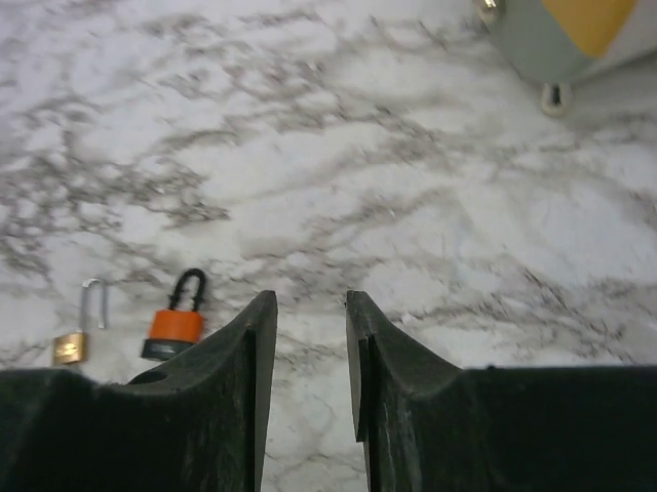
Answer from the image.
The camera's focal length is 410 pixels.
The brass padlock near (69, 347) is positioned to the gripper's left.
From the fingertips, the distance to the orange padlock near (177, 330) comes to 8.9 inches.
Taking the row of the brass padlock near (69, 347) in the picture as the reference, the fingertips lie above it.
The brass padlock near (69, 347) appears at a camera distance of 14.3 inches.
